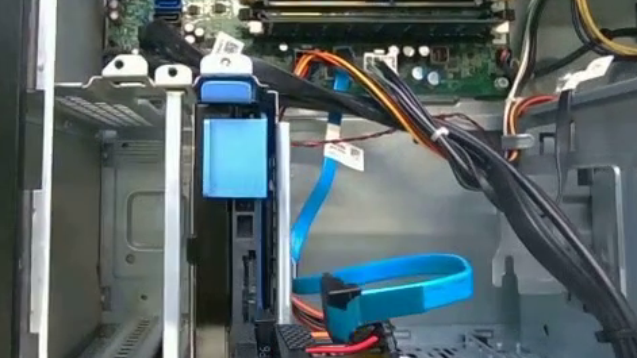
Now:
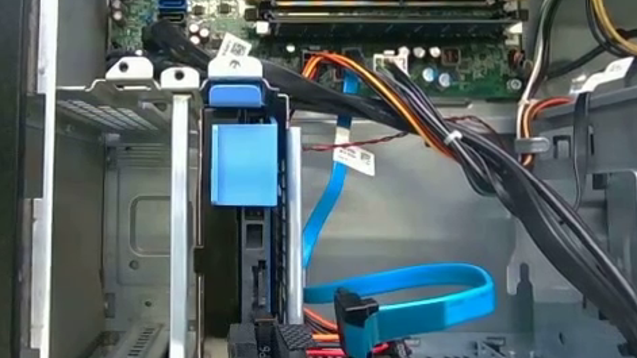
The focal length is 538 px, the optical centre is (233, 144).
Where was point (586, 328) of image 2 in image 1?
[570, 320]
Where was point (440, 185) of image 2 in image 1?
[429, 181]
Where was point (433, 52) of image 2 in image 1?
[422, 50]
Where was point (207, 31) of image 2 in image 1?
[202, 31]
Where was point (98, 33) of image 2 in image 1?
[95, 31]
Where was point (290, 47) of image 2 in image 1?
[282, 46]
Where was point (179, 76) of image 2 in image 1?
[172, 73]
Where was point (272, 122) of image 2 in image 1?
[262, 117]
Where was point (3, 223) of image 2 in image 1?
[3, 213]
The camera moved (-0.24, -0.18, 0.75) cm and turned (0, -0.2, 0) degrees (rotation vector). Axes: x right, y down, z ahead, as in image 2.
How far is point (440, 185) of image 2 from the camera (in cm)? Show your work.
Same point in image 1: (429, 181)
Lens distortion: small
Without the rotation = (429, 181) rotated by (0, 0.2, 0) degrees = (431, 181)
Parallax in x = 431 - 440 = -9 px, too small to triangulate
Depth by eye ≈ 32.7 cm
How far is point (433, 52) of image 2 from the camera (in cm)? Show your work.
Same point in image 1: (422, 50)
Lens distortion: small
Without the rotation = (422, 50) rotated by (0, 0.2, 0) degrees = (424, 50)
Parallax in x = 424 - 433 = -9 px, too small to triangulate
Depth by eye ≈ 30.3 cm
